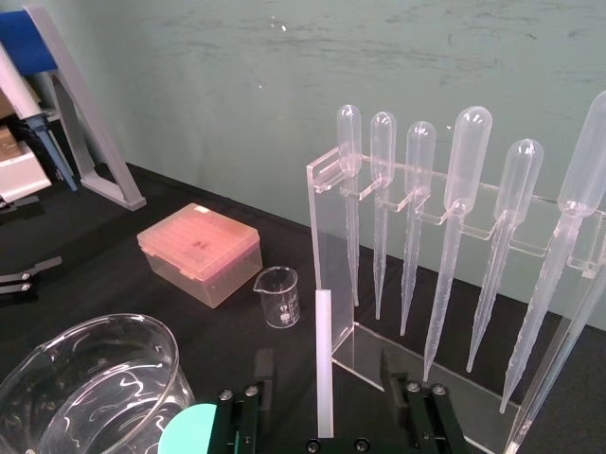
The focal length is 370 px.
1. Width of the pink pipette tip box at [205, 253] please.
~125mm.
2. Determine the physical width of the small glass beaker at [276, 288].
~33mm.
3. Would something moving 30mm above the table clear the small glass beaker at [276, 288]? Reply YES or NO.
NO.
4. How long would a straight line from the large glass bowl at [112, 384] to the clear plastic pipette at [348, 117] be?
~223mm.
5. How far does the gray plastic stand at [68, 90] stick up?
~256mm.
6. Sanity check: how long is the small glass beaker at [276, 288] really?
~59mm.
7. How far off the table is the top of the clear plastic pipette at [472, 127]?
~229mm.
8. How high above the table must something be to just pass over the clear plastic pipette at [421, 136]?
~217mm.
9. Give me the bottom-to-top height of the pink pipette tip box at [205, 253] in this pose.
~53mm.
